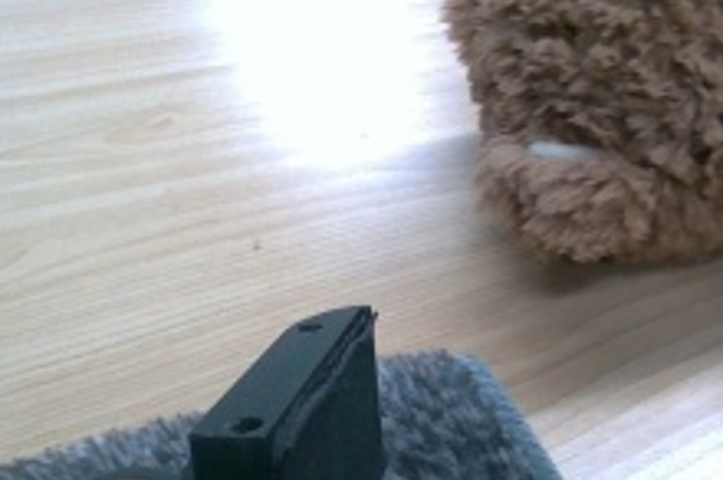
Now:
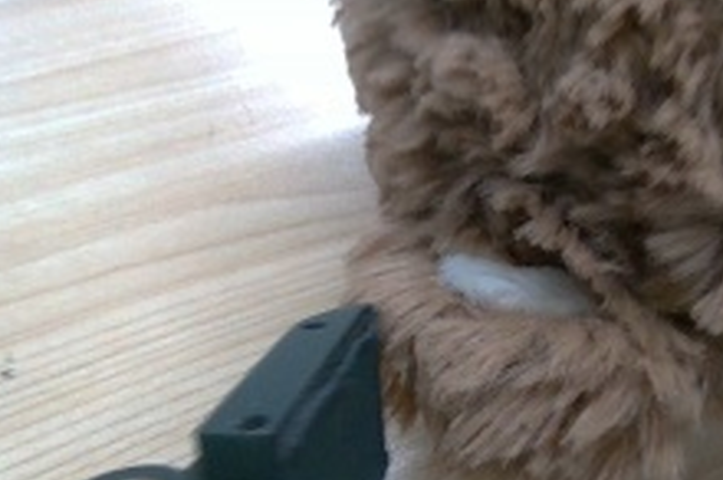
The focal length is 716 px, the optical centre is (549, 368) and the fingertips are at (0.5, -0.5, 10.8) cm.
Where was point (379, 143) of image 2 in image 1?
[503, 92]
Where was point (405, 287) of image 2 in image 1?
[512, 154]
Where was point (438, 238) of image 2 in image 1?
[529, 135]
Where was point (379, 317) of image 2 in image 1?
[492, 180]
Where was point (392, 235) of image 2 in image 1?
[505, 138]
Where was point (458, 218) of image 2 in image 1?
[539, 124]
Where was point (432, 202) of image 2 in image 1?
[526, 119]
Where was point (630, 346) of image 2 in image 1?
[619, 167]
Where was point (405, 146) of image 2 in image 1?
[515, 92]
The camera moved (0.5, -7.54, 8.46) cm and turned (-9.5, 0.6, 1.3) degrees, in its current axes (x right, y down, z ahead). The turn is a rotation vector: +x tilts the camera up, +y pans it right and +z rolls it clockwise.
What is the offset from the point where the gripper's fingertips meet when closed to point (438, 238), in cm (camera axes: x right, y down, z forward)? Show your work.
In image 1: (529, 135)
Lens distortion: small
With the camera's turn undone = (529, 135) rotated by (9.5, -0.6, -1.3) degrees = (513, -5)
Parallax in y = -5 - 238 = -243 px
Pixels from centre = -5 - 368 = -373 px
Depth = (focal length * move down - pixels from centre * move ahead) / parallax = (716 * (-7.54) - (-373) * 8.46) / (-243) = (-5398.64 - (-3155.58)) / (-243) = -2243.06 / (-243) = 9.2 cm
Right of the camera = (x - centre x) * depth / focal length = (438 - 549) * 9.2 / 716 = -1.4 cm
Down from the camera = (y - centre y) * depth / focal length = (238 - 368) * 9.2 / 716 = -1.7 cm
Offset = (right, down, depth) - fingertips = (-1.4, -1.7, 9.2) - (0.5, -0.5, 10.8) = (-1.9, -1.2, -1.6) cm
Would closing now pinch that exact spot? maybe
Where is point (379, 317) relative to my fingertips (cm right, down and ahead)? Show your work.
In image 1: (492, 180)
Lens distortion: small
With the camera's turn undone = (492, 180) rotated by (9.5, -0.6, -1.3) degrees = (475, 47)
Parallax in y = 47 - 317 = -270 px
Pixels from centre = 47 - 368 = -321 px
Depth = (focal length * move down - pixels from centre * move ahead) / parallax = (716 * (-7.54) - (-321) * 8.46) / (-270) = (-5398.64 - (-2715.66)) / (-270) = -2682.98 / (-270) = 9.9 cm
Right of the camera = (x - centre x) * depth / focal length = (379 - 549) * 9.9 / 716 = -2.4 cm
Down from the camera = (y - centre y) * depth / focal length = (317 - 368) * 9.9 / 716 = -0.7 cm
Offset = (right, down, depth) - fingertips = (-2.4, -0.7, 9.9) - (0.5, -0.5, 10.8) = (-2.9, -0.2, -0.9) cm
Would closing now pinch that exact spot? maybe
